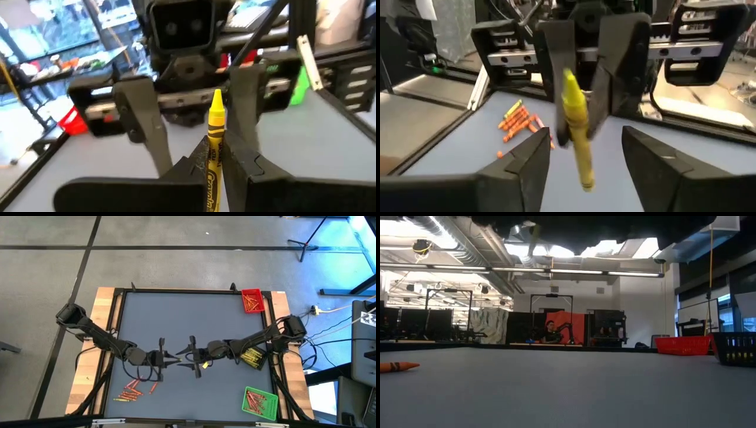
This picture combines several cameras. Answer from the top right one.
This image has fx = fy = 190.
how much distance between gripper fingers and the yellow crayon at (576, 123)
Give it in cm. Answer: About 2.2 centimetres straight-line.
